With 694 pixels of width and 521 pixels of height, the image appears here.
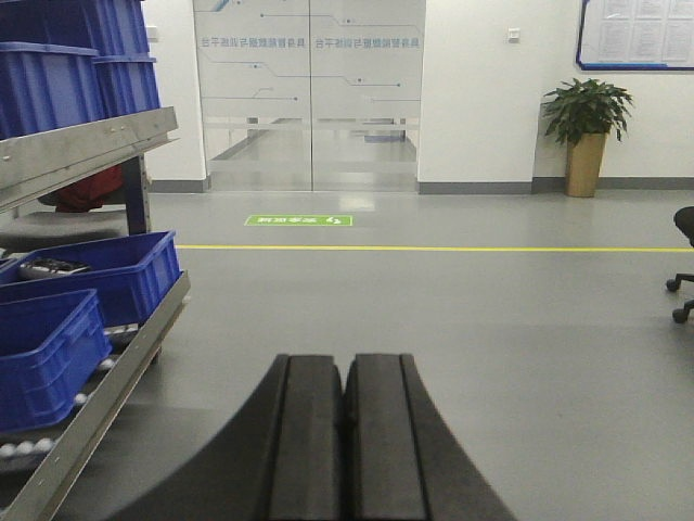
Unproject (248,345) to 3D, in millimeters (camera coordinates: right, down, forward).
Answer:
(-325, 418, 2044)

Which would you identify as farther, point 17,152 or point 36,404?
point 36,404

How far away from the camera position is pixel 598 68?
14.572 ft

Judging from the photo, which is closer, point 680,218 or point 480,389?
point 480,389

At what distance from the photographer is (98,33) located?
1286mm

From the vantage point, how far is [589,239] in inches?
130.97

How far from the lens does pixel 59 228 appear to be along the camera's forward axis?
2048 mm

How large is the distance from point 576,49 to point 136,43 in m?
4.00

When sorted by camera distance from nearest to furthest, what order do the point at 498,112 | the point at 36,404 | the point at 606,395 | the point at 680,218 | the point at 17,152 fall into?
the point at 17,152
the point at 36,404
the point at 606,395
the point at 680,218
the point at 498,112

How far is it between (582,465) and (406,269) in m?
1.49

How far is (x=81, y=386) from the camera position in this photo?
1.17 m

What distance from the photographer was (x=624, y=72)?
4432 millimetres

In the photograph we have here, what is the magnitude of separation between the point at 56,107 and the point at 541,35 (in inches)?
158.78

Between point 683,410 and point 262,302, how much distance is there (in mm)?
1619

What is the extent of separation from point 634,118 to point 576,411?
146.34 inches

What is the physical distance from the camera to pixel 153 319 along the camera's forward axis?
4.812ft

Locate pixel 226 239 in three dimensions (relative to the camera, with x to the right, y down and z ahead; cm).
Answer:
(-67.7, 1.9, 334.9)

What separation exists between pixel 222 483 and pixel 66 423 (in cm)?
116.2

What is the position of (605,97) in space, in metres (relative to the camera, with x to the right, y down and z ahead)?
(2.062, -1.056, 4.082)

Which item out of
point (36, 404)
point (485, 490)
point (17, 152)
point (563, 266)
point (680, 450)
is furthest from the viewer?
point (563, 266)

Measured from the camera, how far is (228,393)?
174.5 cm

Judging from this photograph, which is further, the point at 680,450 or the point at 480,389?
the point at 480,389

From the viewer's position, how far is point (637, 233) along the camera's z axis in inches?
134.82
